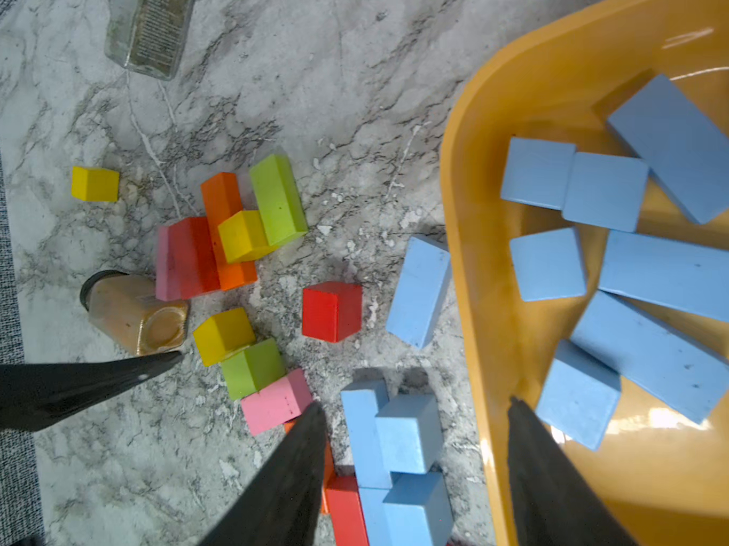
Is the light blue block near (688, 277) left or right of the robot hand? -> Right
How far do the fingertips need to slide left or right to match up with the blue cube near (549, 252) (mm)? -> 61 millimetres to the right
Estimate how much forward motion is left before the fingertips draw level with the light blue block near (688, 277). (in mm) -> Approx. 70 millimetres
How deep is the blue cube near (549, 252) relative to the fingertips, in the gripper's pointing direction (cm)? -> Approx. 8.4 centimetres
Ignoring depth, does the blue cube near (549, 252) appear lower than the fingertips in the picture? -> No
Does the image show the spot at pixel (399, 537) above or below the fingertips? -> Below
